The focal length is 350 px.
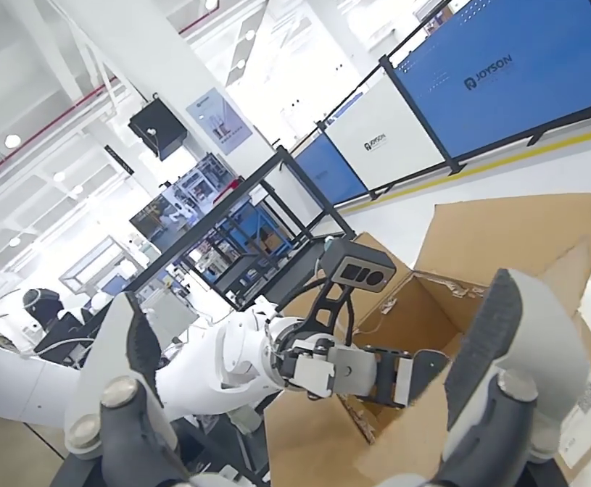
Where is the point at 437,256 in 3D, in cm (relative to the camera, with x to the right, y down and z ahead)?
(21.8, 2.5, 52.9)

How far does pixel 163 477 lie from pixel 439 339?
1.985 ft

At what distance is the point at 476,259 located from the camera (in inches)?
17.32

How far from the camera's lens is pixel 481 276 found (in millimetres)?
419

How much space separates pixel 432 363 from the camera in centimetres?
27.3

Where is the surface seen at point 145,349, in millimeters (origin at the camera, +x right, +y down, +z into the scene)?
(-42, 30, 99)

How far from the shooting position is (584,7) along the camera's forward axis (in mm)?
1687

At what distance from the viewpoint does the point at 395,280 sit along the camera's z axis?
1.909 feet

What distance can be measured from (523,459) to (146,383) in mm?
82

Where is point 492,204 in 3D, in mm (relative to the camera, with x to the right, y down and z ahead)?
(264, -49, 450)

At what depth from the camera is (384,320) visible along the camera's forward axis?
574mm

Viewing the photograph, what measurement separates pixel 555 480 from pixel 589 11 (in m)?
2.593

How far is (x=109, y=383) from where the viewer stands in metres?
0.084

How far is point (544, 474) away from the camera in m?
0.068

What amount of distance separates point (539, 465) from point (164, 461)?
79 millimetres

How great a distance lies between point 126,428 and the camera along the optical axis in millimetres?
72
